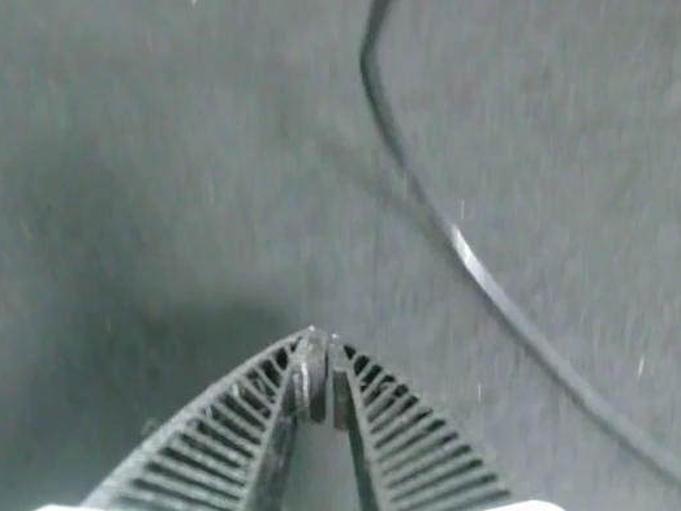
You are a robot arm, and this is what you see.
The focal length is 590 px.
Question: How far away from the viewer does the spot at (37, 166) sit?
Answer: Approx. 19 cm.

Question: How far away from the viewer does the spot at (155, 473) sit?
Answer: Approx. 9 cm.

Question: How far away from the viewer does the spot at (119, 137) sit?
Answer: Approx. 19 cm.

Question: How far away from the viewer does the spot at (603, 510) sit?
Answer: Approx. 15 cm.

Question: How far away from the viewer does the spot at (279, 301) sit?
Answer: Approx. 17 cm.

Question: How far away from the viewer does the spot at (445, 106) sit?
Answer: Approx. 19 cm.

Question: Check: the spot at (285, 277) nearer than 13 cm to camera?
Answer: No.

